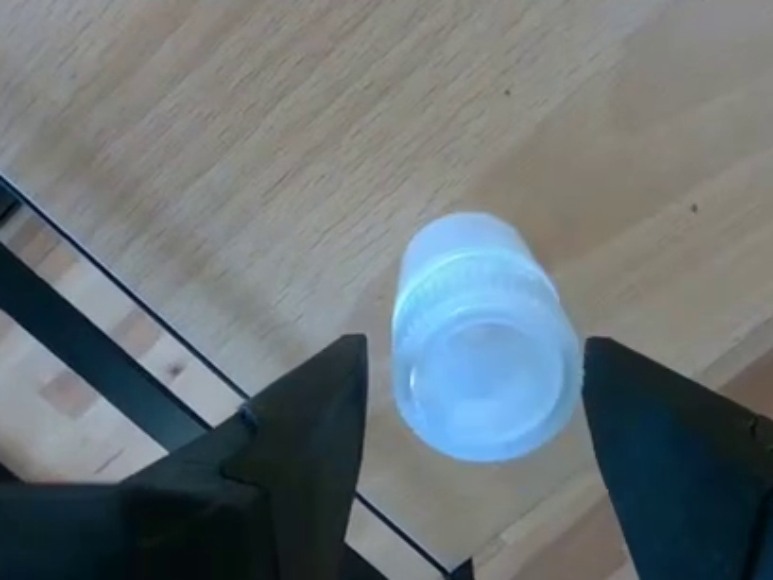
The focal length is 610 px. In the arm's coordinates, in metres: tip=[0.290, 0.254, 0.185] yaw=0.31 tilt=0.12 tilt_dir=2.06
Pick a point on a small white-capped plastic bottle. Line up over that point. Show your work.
Small white-capped plastic bottle: at (488, 350)
Where the gripper would land: (487, 367)
Offset right in the image ≈ 0.001 m
Offset up in the image ≈ 0.005 m
Image right, in the arm's axes = (cos(yaw), sin(yaw)) = (cos(0.31), sin(0.31)) = (0.952, 0.305)
Image up, in the arm's axes = (-sin(yaw), cos(yaw)) = (-0.305, 0.952)
Move = offset right × image right + offset up × image up = 0.001 × (0.952, 0.305) + 0.005 × (-0.305, 0.952) = (-0.001, 0.005) m
New position = tip + move = (0.290, 0.254) + (-0.001, 0.005) = (0.289, 0.259) m
Length of the move = √((-0.001)² + 0.005²) = 0.005 m
Lined up already (within 0.02 m)? 0.005 < 0.02, so yes
